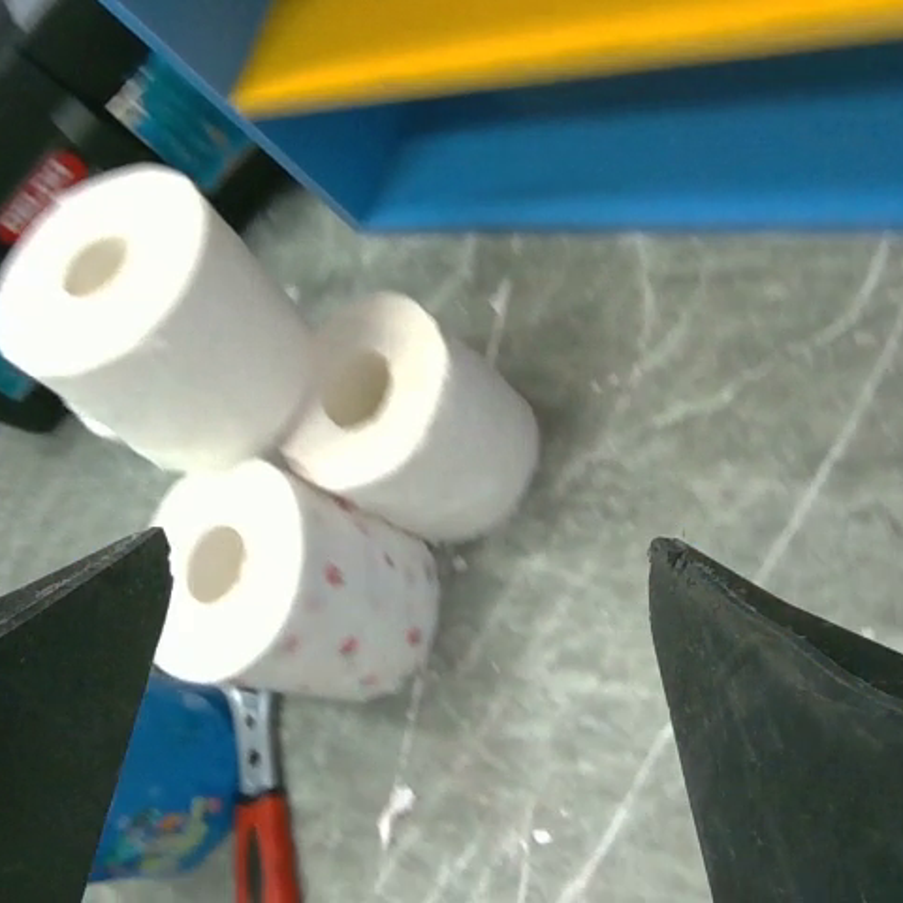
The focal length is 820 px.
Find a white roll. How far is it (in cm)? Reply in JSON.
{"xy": [145, 320], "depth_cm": 32.6}
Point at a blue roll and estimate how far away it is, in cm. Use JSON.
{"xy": [168, 826], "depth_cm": 43.2}
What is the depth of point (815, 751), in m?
0.082
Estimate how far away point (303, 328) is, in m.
0.413
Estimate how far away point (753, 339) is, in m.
0.408
